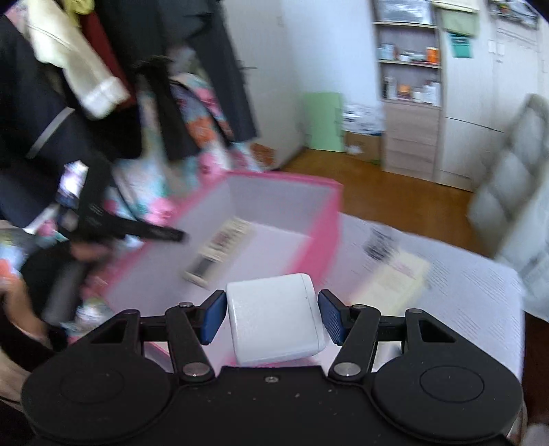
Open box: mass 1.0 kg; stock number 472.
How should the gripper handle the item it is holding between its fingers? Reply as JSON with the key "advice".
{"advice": "Keep a steady, gentle grip on both sides and lower it slowly before letting go."}
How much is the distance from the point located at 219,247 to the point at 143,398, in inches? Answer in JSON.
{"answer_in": 14.9}
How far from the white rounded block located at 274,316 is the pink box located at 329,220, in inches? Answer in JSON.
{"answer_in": 8.3}
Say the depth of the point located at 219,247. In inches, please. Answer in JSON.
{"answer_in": 16.3}
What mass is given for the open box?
The open box's mass is given as 1.0 kg.
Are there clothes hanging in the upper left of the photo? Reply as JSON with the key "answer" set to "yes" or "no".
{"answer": "yes"}
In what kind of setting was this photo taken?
A cluttered indoor room
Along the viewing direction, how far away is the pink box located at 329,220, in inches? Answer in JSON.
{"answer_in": 12.2}
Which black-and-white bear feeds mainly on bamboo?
The giant panda
